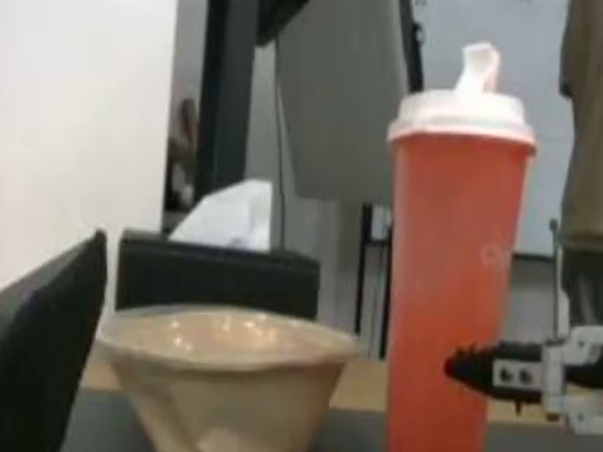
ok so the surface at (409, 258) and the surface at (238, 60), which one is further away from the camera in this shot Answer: The surface at (238, 60) is further away.
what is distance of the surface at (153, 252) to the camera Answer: 0.695 m or so.
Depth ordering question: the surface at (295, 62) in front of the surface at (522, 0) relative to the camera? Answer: yes
